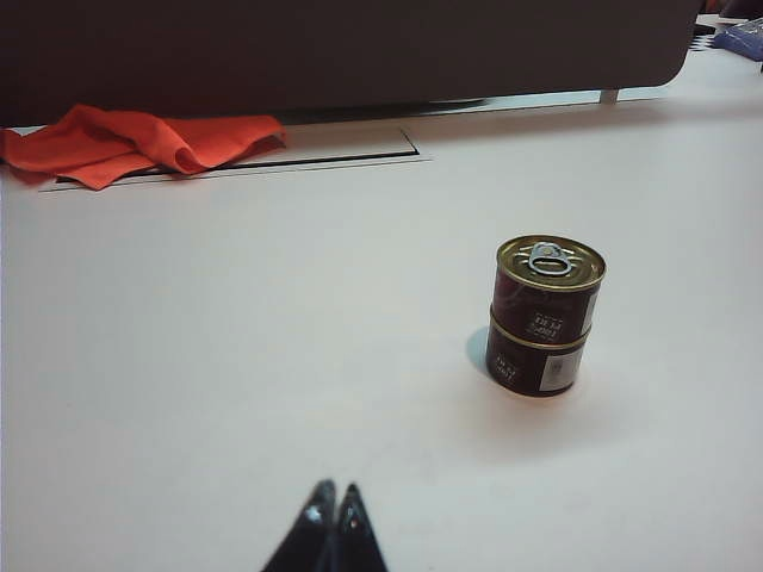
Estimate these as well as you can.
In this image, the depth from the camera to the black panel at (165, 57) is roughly twenty-four inches.
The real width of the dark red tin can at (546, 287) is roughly two inches.
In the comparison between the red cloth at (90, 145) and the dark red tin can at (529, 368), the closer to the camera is the dark red tin can.
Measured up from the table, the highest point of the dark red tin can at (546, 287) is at three inches.
